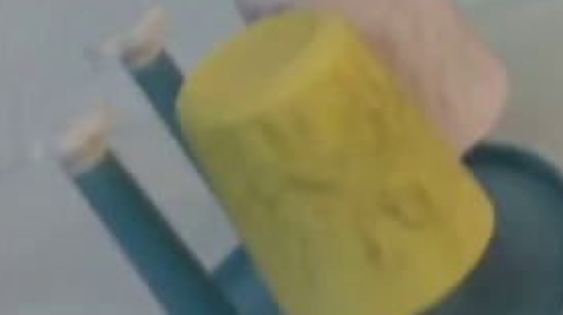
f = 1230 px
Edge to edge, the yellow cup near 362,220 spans 65 mm.
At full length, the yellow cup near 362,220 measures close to 100 mm.
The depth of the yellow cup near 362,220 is 356 mm.
